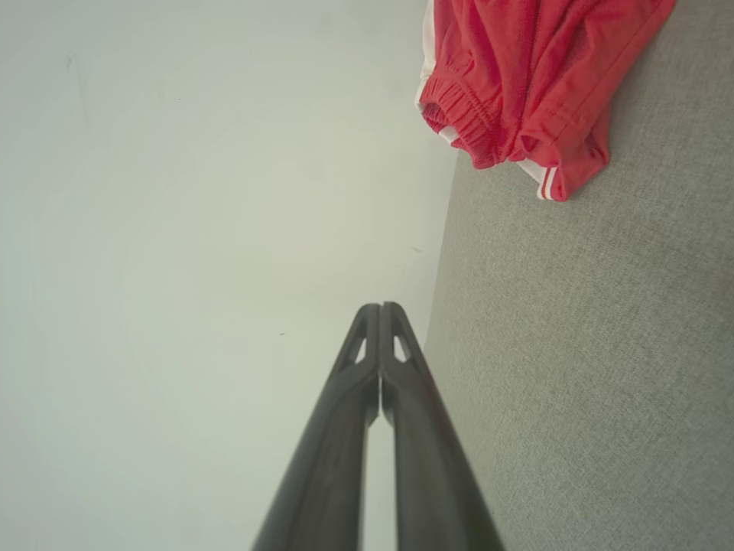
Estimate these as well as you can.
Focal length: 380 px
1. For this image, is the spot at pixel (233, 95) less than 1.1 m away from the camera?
yes
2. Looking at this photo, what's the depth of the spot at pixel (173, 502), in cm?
59.5 cm
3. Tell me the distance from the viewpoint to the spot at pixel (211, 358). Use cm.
54.1 cm
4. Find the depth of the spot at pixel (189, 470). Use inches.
22.8 in
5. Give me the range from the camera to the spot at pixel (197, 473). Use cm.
58.1 cm
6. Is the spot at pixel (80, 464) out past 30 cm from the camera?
yes
